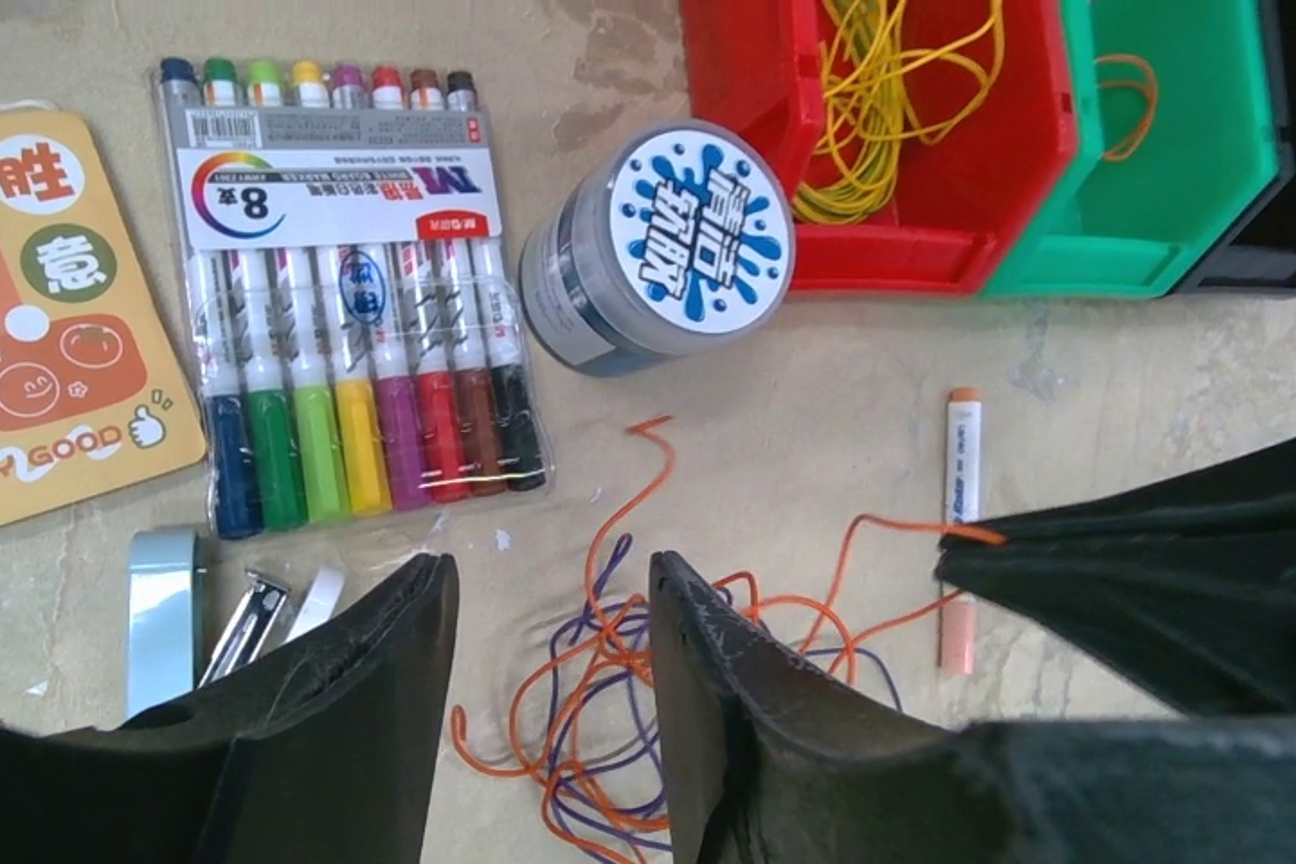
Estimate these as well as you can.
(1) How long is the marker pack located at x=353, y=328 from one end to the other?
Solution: Around 0.141 meters
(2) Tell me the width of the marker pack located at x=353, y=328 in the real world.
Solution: Around 0.094 meters
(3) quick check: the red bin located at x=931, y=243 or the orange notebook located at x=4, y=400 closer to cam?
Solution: The orange notebook
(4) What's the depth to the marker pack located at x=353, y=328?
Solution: Around 0.235 meters
